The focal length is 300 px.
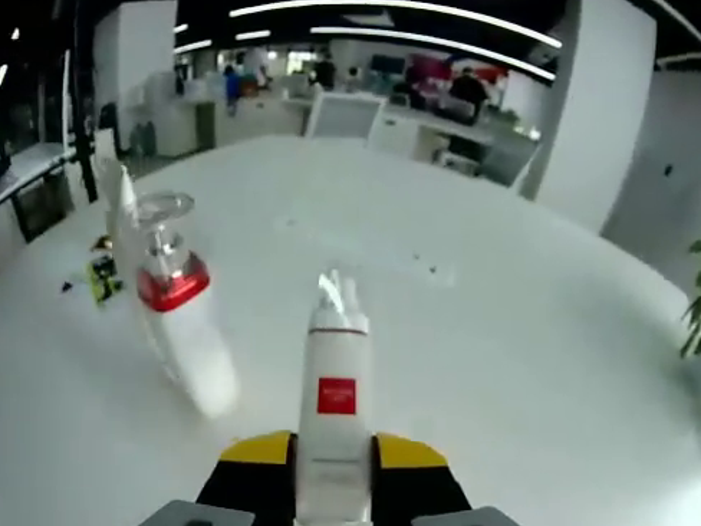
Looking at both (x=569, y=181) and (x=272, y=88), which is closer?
(x=569, y=181)

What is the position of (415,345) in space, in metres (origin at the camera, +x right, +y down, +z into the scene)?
(0.065, 0.081, 0.289)

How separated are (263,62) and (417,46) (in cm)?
204.5

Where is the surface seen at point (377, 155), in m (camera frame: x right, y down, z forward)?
(0.082, -0.328, 0.891)

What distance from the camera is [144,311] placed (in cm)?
14.3

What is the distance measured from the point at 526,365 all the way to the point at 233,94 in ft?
10.316

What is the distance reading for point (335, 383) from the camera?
0.108 m

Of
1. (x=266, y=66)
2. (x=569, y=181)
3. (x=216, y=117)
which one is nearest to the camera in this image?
(x=569, y=181)

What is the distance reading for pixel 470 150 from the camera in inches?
87.70

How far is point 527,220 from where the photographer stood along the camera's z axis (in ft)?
2.144

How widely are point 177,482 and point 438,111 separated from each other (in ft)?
12.022

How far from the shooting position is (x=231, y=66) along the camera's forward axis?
3300 millimetres

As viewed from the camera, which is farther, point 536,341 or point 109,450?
point 536,341

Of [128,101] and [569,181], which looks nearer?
[569,181]

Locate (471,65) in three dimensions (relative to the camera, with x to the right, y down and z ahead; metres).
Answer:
(1.641, -2.714, 3.255)

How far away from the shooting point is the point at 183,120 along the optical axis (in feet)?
9.446

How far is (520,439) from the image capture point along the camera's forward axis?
207 mm

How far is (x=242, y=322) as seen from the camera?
286 millimetres

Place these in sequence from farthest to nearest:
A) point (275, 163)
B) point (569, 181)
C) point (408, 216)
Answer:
1. point (569, 181)
2. point (275, 163)
3. point (408, 216)

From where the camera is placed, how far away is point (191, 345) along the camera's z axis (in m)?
0.152

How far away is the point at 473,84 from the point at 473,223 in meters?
3.654

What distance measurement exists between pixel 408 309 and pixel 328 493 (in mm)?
265

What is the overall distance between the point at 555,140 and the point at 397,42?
267.9 cm
